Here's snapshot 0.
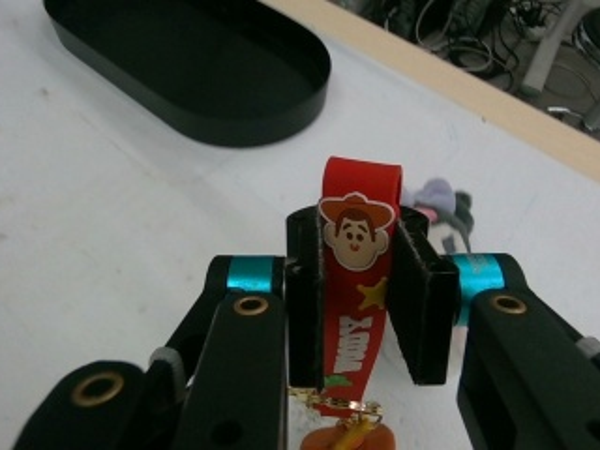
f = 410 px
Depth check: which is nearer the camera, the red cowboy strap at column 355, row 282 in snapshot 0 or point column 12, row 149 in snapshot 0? red cowboy strap at column 355, row 282 in snapshot 0
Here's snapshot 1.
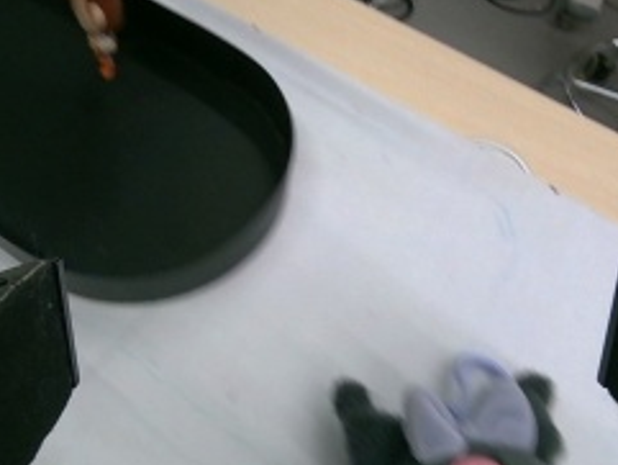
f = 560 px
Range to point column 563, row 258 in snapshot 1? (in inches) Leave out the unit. 11
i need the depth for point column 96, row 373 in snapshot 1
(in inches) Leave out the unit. 9
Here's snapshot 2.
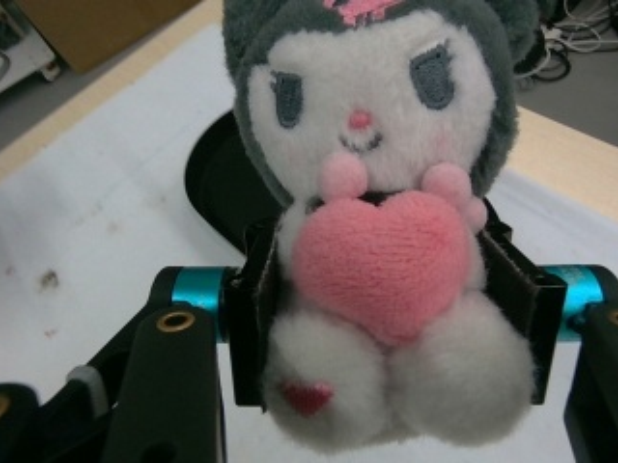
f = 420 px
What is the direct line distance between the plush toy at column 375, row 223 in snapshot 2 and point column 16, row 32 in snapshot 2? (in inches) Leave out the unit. 91
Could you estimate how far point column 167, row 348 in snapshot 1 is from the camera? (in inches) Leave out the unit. 10
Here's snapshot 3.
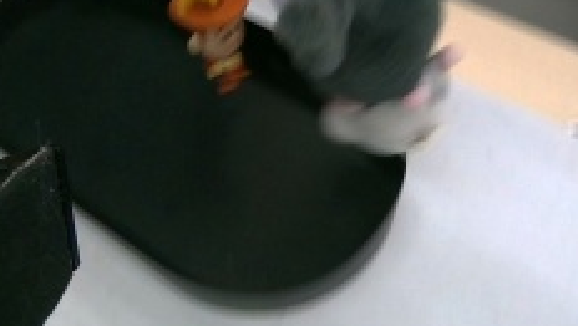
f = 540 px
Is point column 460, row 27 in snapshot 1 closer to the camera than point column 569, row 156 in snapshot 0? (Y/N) N
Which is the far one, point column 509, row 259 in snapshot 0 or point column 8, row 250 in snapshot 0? point column 8, row 250 in snapshot 0
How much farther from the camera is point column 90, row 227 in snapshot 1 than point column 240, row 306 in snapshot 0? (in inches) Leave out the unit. 8
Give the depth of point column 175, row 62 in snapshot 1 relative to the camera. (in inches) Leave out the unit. 13
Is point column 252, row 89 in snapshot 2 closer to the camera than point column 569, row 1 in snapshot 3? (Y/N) Y
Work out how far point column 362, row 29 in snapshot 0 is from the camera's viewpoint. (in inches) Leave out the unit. 18
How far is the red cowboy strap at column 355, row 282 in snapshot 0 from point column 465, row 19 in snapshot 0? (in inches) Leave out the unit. 68
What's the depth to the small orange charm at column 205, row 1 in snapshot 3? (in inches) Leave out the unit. 10
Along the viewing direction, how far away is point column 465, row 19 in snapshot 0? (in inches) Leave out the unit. 60
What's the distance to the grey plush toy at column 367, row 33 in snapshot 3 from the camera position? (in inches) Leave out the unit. 8
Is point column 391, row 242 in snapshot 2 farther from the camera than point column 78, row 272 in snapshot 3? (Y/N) N
